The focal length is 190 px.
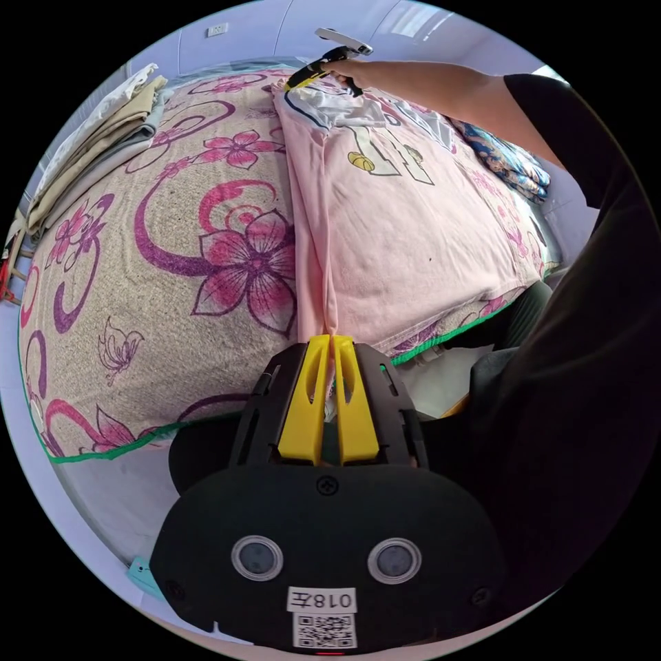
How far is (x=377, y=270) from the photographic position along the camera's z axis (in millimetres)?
229

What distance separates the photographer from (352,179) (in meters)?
0.246

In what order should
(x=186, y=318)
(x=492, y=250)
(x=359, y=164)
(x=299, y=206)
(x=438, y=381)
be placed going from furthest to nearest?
(x=438, y=381) > (x=492, y=250) > (x=359, y=164) > (x=299, y=206) > (x=186, y=318)

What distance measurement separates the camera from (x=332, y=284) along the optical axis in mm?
205

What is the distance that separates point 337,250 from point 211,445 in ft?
0.934

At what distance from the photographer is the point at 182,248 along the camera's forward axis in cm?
16.9

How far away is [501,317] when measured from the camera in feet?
1.517

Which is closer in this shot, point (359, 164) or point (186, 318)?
point (186, 318)

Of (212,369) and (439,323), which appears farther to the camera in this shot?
(439,323)

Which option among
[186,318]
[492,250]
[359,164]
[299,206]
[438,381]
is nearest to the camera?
[186,318]

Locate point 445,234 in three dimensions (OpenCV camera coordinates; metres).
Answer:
(0.198, -0.183, 0.282)

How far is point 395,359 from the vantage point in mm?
277

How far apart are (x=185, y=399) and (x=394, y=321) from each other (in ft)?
0.856

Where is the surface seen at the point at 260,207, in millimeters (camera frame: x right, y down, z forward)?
(-91, -161, 199)

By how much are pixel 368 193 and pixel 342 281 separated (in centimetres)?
16.9

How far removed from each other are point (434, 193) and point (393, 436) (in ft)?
1.484

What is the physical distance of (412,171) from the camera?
0.300 m

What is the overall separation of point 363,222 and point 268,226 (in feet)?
0.408

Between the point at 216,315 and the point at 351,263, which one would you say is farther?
the point at 351,263

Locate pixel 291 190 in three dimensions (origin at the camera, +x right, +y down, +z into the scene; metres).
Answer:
(-0.057, -0.197, 0.213)

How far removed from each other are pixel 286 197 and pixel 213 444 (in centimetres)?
32.9

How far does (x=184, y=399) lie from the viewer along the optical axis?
0.165 m

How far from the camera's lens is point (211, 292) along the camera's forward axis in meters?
0.177
